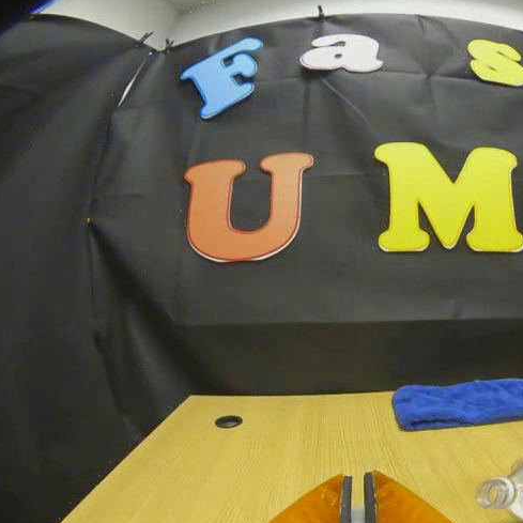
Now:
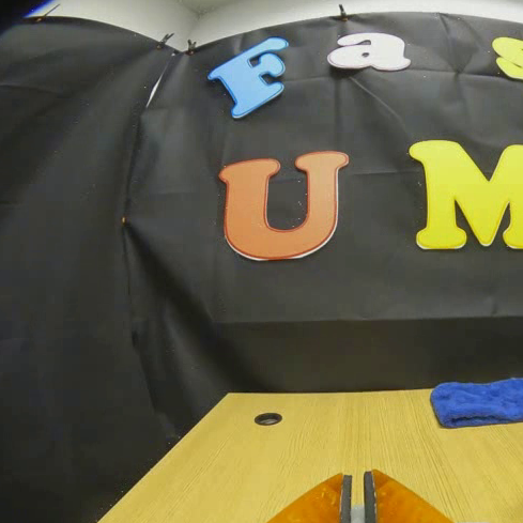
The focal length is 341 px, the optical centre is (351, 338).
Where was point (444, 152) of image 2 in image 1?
[410, 154]
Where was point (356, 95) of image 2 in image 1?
[325, 97]
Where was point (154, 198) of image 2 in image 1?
[120, 198]
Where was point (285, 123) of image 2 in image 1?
[252, 124]
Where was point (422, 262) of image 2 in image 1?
[385, 264]
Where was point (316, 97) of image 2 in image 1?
[285, 98]
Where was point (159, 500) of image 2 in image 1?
[120, 502]
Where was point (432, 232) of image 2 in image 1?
[395, 234]
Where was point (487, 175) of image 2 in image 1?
[452, 178]
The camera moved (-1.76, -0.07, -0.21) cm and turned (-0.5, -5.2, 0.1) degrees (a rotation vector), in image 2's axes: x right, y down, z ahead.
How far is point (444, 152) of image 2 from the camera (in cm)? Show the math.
In image 1: (410, 154)
Lens distortion: too large to triangulate
Depth ≈ 64.9 cm
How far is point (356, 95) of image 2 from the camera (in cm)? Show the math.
In image 1: (325, 97)
Lens distortion: too large to triangulate
Depth ≈ 65.9 cm
